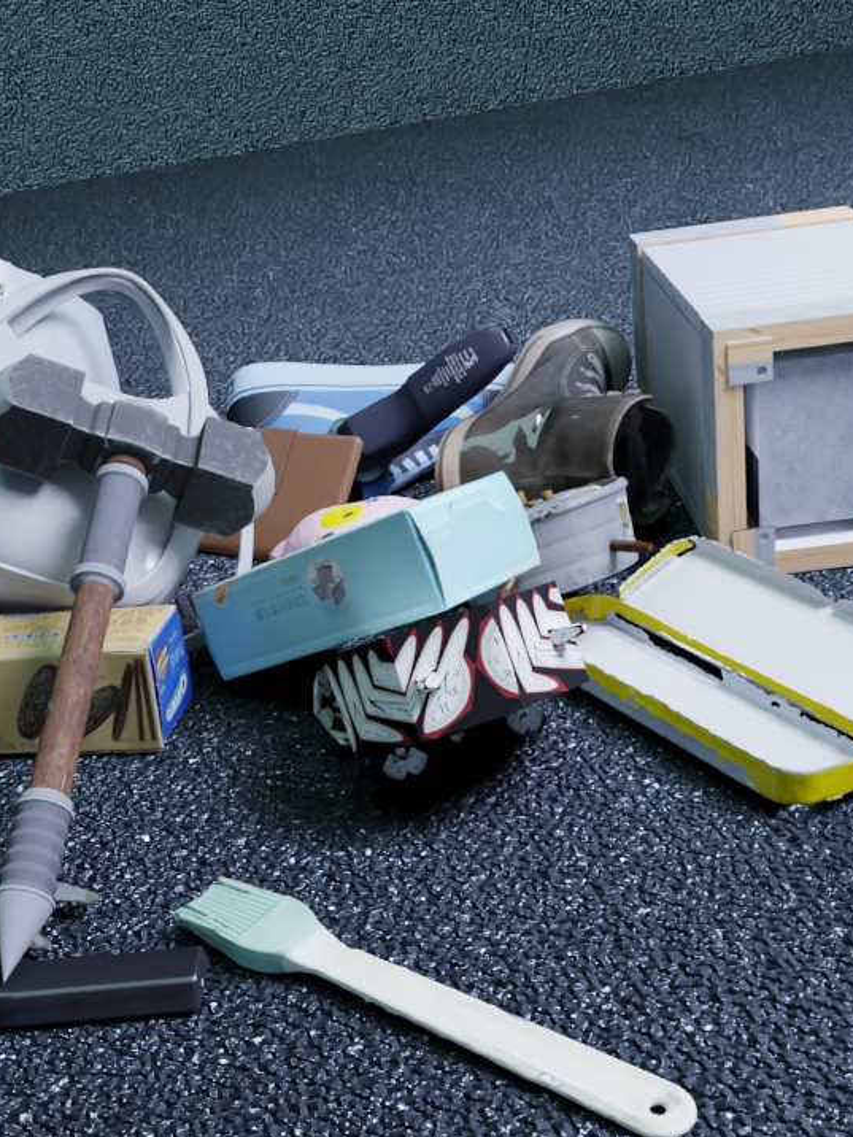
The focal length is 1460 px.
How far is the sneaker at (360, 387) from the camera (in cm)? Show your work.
Edge pixels: (230, 385), (503, 387)
Actual size across the line of sight ≈ 18.8 cm
Apparent size = sqrt((503 - 230)^2 + (387 - 385)^2) = 273 px
Depth = focal length * actual size / apparent size = 1460 * 18.8 / 273 = 100.5 cm
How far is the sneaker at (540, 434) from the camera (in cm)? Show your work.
Edge pixels: (439, 448), (673, 448)
Actual size across the line of sight ≈ 14.7 cm
Apparent size = 673 - 439 = 234 px
Depth = focal length * actual size / apparent size = 1460 * 14.7 / 234 = 91.7 cm
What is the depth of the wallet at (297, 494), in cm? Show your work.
Edge pixels: (201, 551), (358, 441)
Actual size across the line of sight ≈ 12.2 cm
Apparent size = sqrt((358 - 201)^2 + (551 - 441)^2) = 192 px
Depth = focal length * actual size / apparent size = 1460 * 12.2 / 192 = 92.8 cm
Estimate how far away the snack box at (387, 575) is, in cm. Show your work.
Edge pixels: (205, 645), (528, 518)
Actual size across the line of sight ≈ 17.1 cm
Apparent size = sqrt((528 - 205)^2 + (645 - 518)^2) = 347 px
Depth = focal length * actual size / apparent size = 1460 * 17.1 / 347 = 71.9 cm
